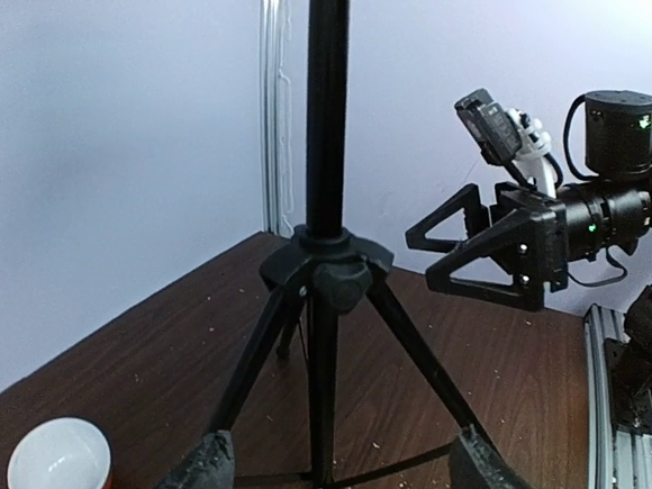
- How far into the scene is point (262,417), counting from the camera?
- The z-distance from the camera to point (262,417) is 0.396 metres.
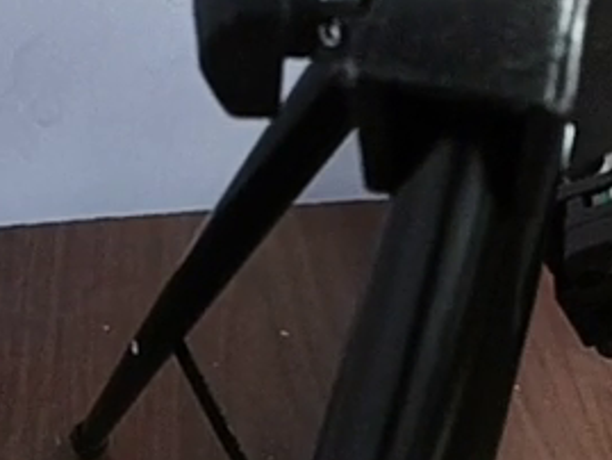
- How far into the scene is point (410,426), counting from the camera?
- The z-distance from the camera to point (410,426) is 0.070 metres.
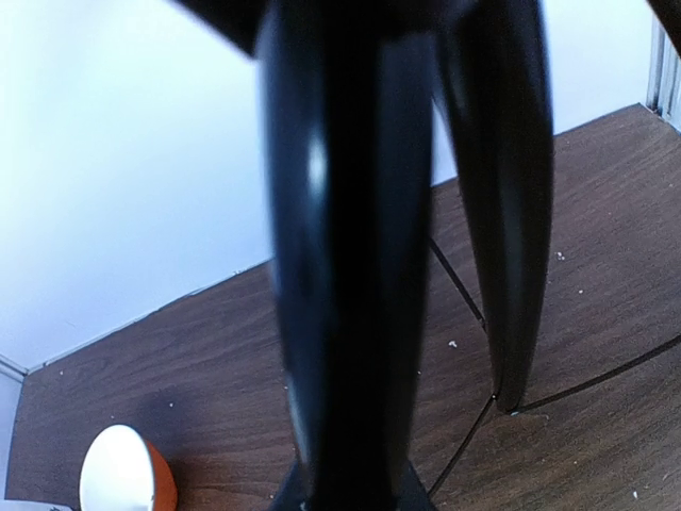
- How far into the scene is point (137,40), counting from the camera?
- The z-distance from the camera to point (137,40) is 0.213 metres.
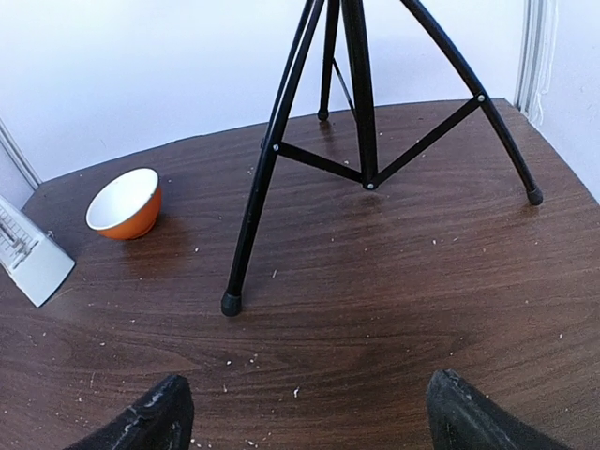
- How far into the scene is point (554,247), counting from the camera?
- The z-distance from the camera to point (554,247) is 0.266 metres.
